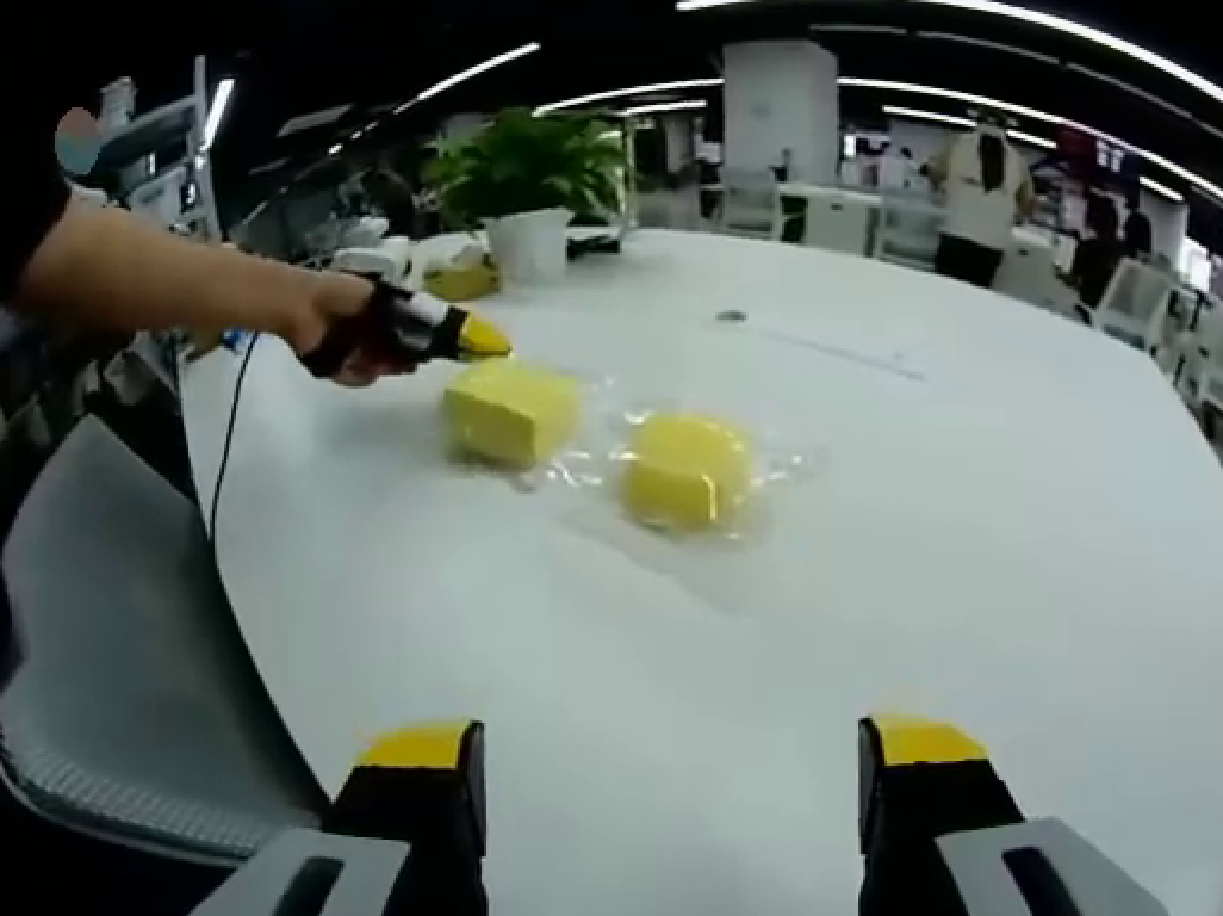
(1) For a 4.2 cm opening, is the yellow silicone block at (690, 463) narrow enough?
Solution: No.
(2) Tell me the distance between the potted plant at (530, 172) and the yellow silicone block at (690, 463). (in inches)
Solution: About 26.9 in apart.
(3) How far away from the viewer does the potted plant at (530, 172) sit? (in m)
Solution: Maybe 0.666 m.
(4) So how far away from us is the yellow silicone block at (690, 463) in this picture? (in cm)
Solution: Roughly 28.4 cm from the viewpoint.
